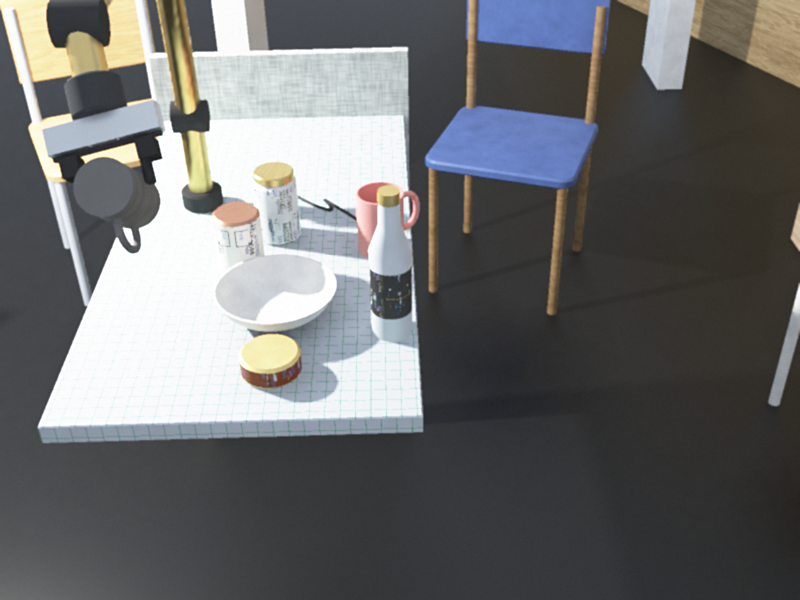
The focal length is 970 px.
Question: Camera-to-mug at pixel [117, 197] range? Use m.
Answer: 1.07 meters

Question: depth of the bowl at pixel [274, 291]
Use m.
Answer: 1.50 meters

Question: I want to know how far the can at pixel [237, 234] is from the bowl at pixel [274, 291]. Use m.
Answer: 0.10 meters

